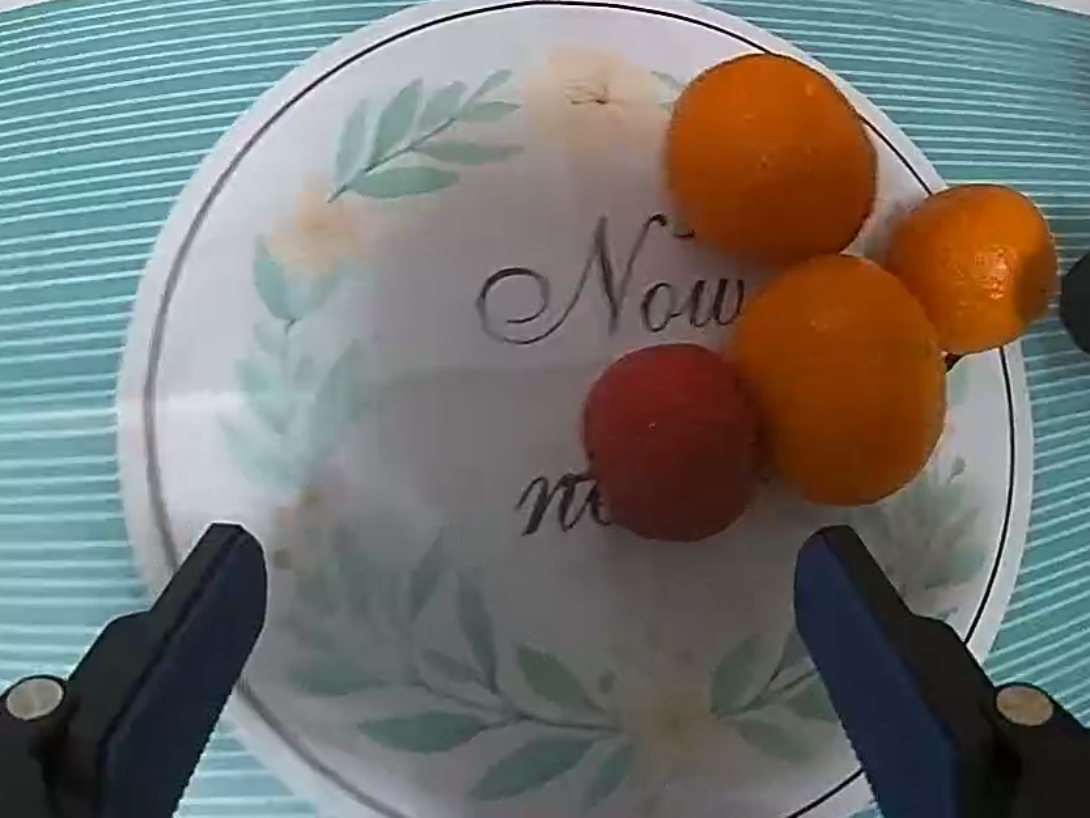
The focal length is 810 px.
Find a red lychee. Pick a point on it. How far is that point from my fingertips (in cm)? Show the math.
Where the fingertips would meet: at (518, 535), depth ≈ 13.1 cm
Red lychee: at (673, 440), depth ≈ 12.8 cm
Ahead = object depth - fingertip depth = 12.8 - 13.1 = -0.3 cm
Right of the fingertips ≈ 2.5 cm
Down from the fingertips ≈ -1.6 cm
Distance = √(ahead² + right² + down²) = √((-0.3)² + 2.5² + (-1.6)²) = 3.0 cm
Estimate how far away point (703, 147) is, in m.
0.147
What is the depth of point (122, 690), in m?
0.073
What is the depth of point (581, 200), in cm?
17.3
